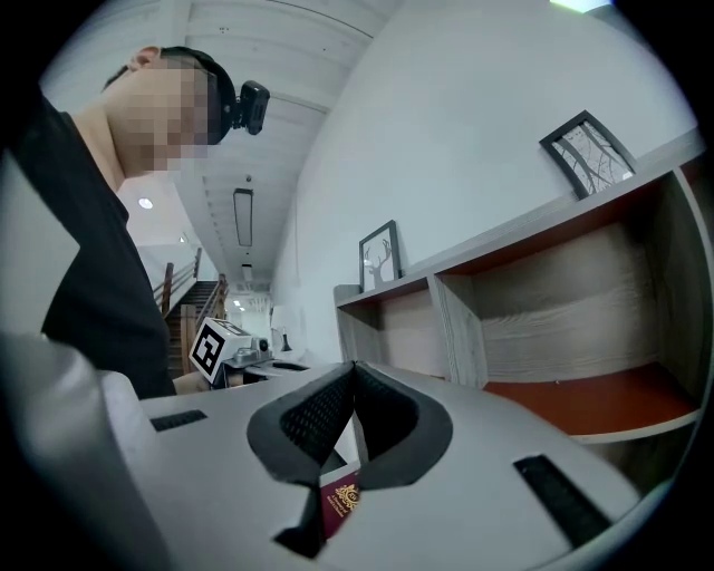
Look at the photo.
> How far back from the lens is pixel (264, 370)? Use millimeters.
Its depth is about 177 mm.
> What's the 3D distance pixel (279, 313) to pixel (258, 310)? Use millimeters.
That's roughly 3179 mm.
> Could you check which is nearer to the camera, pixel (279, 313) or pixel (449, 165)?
The closer one is pixel (449, 165).
